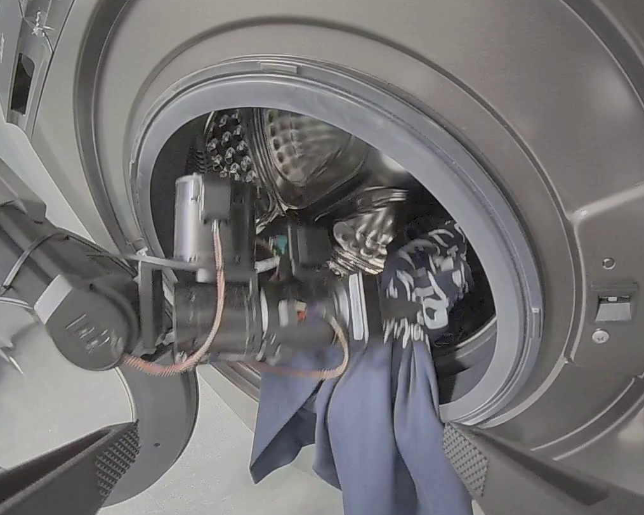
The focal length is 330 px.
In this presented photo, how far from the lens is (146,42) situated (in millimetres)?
152

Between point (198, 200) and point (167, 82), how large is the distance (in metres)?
0.074

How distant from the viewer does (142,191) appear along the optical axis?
0.782 feet

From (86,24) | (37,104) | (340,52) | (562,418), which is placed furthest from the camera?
(37,104)

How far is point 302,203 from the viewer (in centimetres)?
56.4

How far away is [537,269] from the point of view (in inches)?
5.12

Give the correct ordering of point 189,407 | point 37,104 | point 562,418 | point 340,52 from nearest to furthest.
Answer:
point 340,52 < point 562,418 < point 37,104 < point 189,407

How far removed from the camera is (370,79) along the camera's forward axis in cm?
12.2

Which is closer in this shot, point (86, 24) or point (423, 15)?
point (423, 15)

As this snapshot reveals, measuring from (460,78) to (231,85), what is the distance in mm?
103

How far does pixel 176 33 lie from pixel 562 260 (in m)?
0.214

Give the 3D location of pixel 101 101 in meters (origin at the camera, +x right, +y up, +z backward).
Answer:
(-0.164, 0.121, -0.202)

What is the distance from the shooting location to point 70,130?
23.7 centimetres

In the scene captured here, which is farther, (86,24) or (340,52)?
(86,24)

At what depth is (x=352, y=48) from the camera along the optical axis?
117 mm

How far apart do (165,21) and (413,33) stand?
12.8 centimetres

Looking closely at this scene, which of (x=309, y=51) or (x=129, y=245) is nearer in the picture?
(x=309, y=51)

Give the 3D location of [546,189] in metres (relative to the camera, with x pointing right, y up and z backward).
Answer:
(0.088, 0.026, -0.115)

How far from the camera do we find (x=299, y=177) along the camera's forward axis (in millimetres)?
542

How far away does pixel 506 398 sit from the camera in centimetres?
18.2

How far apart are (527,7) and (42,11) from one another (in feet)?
0.941

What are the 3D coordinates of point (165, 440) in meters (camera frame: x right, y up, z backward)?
(-0.197, -0.239, -0.361)

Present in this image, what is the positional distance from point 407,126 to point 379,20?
0.041 meters
